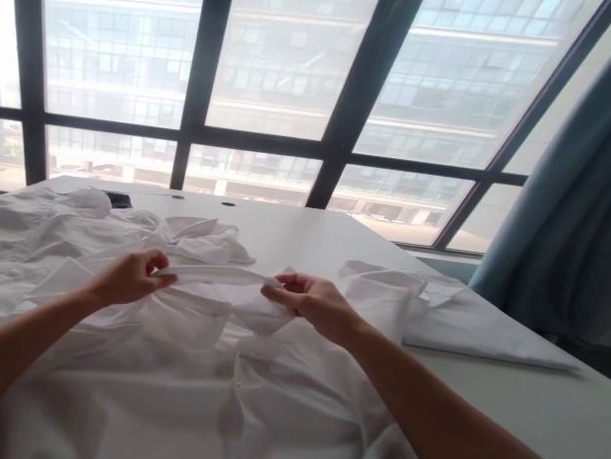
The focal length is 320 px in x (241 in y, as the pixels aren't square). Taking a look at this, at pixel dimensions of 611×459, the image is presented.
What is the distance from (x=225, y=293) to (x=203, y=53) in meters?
1.579

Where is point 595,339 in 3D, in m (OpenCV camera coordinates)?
(1.512, 0.826, 2.482)

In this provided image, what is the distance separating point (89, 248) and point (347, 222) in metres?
1.077

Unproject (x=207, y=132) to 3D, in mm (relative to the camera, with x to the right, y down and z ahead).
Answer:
(-499, -681, 1589)

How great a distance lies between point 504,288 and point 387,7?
198.6 cm

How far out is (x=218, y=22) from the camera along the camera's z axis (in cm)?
133.6

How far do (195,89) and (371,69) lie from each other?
845 mm

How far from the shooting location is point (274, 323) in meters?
0.394

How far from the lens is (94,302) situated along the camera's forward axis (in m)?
0.270

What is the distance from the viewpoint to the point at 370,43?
1.675 meters

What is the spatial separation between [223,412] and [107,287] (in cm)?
19.5

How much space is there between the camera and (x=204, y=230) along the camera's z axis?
735 mm

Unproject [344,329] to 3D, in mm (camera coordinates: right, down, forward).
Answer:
(35, 138, 362)

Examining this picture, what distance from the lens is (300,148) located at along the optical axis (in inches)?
68.49

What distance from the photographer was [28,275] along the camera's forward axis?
38.1 cm

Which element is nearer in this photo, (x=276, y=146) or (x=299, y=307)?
(x=299, y=307)

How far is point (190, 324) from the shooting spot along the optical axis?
1.209 feet

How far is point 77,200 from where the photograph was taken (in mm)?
672

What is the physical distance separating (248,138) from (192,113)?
0.338 metres
